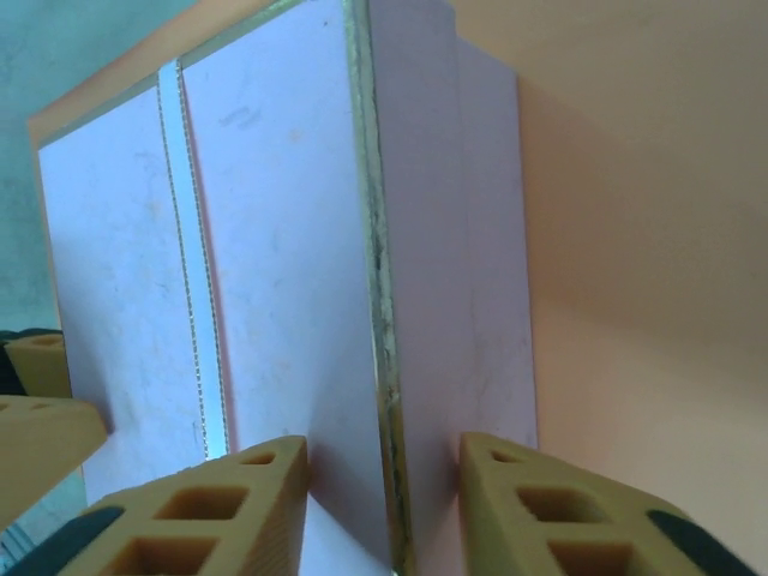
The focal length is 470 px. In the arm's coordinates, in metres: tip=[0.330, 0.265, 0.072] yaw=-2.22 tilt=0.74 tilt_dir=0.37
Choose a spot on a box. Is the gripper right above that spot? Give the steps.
Box: pixel (289, 240)
Going straight down, the gripper lands at: (384, 455)
Offset right in the image ≈ -0.015 m
Offset up in the image ≈ 0.043 m
Image right, in the arm's axes = (cos(yaw), sin(yaw)) = (cos(-2.22), sin(-2.22)) = (-0.605, -0.797)
Image up, in the arm's axes = (-sin(yaw), cos(yaw)) = (0.797, -0.605)
Move = offset right · image right + offset up · image up = -0.015 · (-0.605, -0.797) + 0.043 · (0.797, -0.605) = (0.043, -0.014) m
Target = tip + move = (0.330, 0.265) + (0.043, -0.014) = (0.373, 0.251) m
Distance to move = √(0.043² + (-0.014)²) = 0.045 m
Lined up (within 0.02 m)? 0.045 ≥ 0.02, so no
